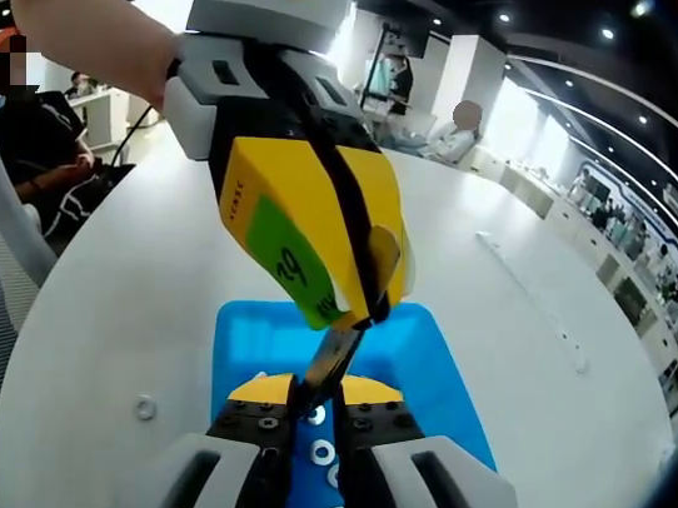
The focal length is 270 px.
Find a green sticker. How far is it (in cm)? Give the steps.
Pixel: (278, 244)
Endpoints: (253, 215), (337, 318)
Size in pixels = √((337 − 253)² + (318 − 215)²) = 133 px
Real size ≈ 3.0 cm
Depth = focal length × real size / size in pixels = 270 × 3.0 / 133 = 6.1 cm
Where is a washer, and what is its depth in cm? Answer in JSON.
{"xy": [322, 444], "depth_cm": 11.4}
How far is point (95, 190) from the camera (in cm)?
54.7
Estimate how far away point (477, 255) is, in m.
0.332
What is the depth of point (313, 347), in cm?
14.6
